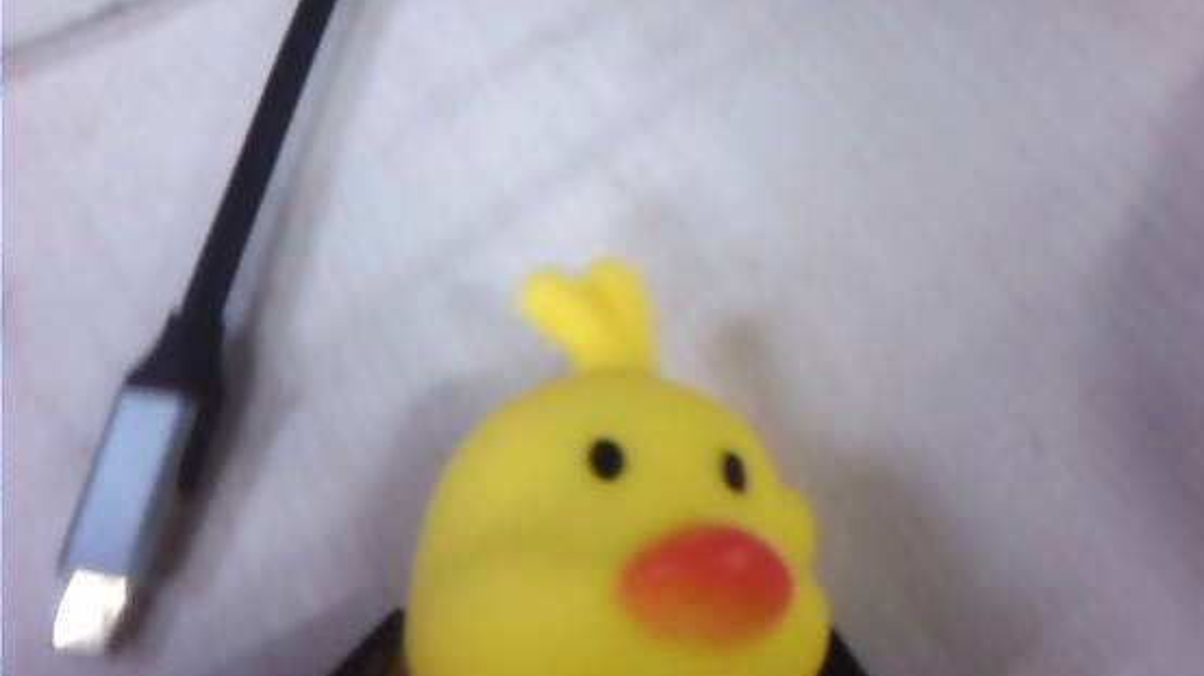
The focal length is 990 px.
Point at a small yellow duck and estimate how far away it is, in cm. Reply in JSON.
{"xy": [620, 603], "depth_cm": 7.3}
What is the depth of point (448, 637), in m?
0.076
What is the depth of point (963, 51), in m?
0.134
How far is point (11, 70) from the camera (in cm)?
14.3
